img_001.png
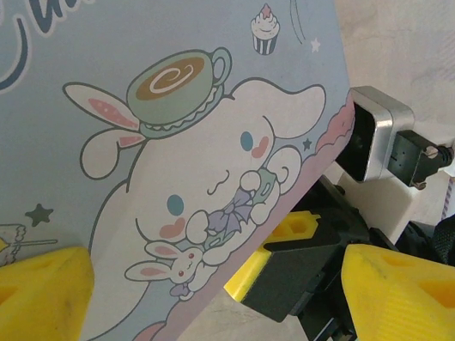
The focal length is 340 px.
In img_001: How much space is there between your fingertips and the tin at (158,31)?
6.5 cm
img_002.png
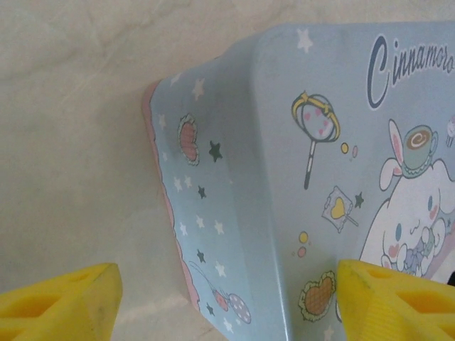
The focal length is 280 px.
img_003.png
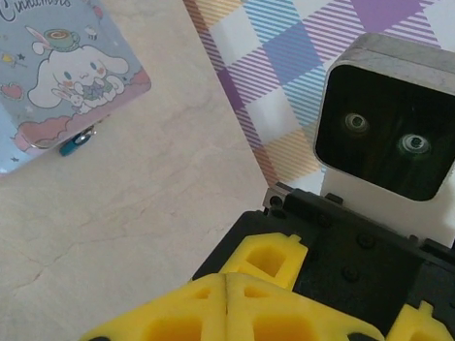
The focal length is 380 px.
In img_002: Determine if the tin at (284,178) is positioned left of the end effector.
Nope
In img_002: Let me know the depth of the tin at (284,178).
7.1 cm
